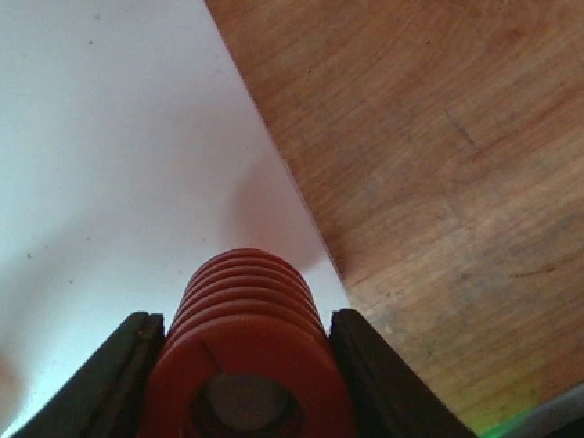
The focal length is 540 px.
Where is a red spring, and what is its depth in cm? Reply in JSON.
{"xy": [245, 399], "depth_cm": 8.5}
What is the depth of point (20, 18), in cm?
14.2
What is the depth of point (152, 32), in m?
0.140
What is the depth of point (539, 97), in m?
0.151
